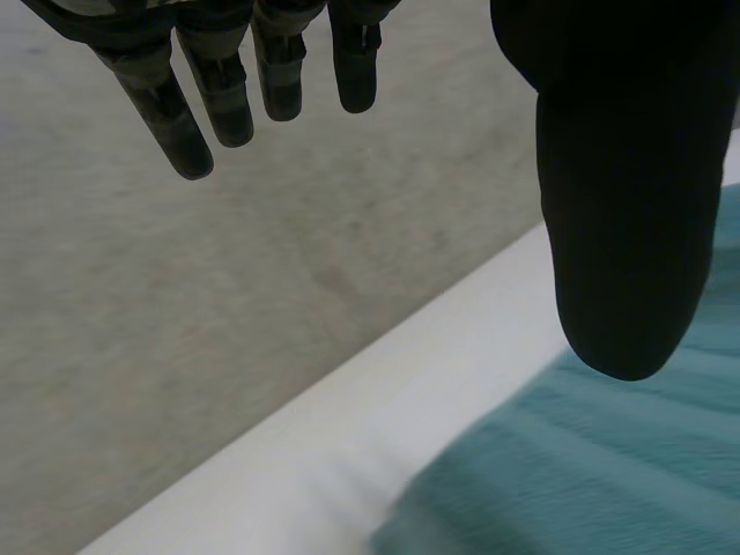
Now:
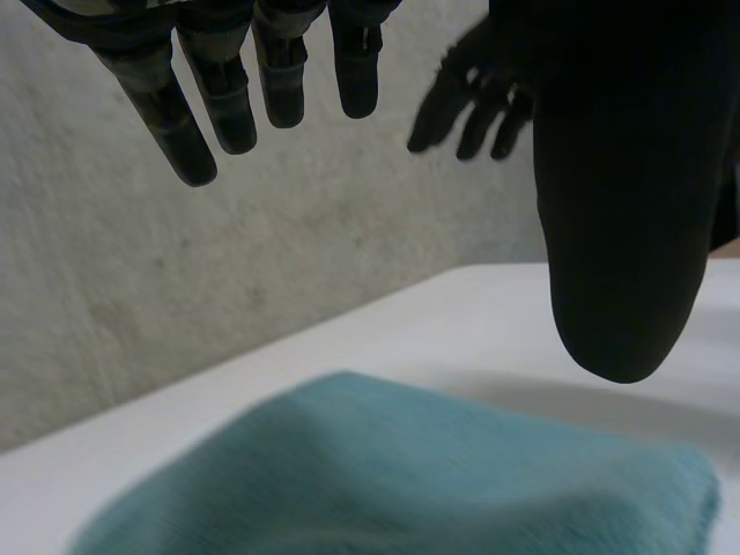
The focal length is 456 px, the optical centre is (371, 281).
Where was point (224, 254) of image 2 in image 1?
[404, 206]
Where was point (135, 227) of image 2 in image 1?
[330, 198]
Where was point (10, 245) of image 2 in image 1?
[248, 237]
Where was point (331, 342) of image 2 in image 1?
[524, 262]
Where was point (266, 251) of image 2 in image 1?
[438, 194]
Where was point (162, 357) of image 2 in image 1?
[377, 308]
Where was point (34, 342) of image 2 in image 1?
[283, 312]
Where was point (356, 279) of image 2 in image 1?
[524, 201]
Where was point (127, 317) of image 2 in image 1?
[343, 278]
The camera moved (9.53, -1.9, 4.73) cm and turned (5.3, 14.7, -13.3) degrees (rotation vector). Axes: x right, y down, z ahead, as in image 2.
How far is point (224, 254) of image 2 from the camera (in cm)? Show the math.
Match in image 1: (404, 206)
Lens distortion: small
With the camera's turn undone = (404, 206) rotated by (-5.3, -14.7, 13.3) degrees = (299, 244)
Shift in x = 299 - 224 = 75 px
Pixels from centre = 299 - 371 = -72 px
Depth = (focal length * move right - pixels from centre * move ahead) / shift = (456 * 9.53 - (-72) * 4.73) / 75 = (4345.68 - (-340.56)) / 75 = 4686.24 / 75 = 62.5 cm
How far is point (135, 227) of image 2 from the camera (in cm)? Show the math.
Match in image 1: (330, 198)
Lens distortion: small
With the camera's turn undone = (330, 198) rotated by (-5.3, -14.7, 13.3) degrees = (226, 216)
Shift in x = 226 - 135 = 91 px
Pixels from centre = 226 - 371 = -145 px
Depth = (focal length * move right - pixels from centre * move ahead) / shift = (456 * 9.53 - (-145) * 4.73) / 91 = (4345.68 - (-685.85)) / 91 = 5031.53 / 91 = 55.3 cm
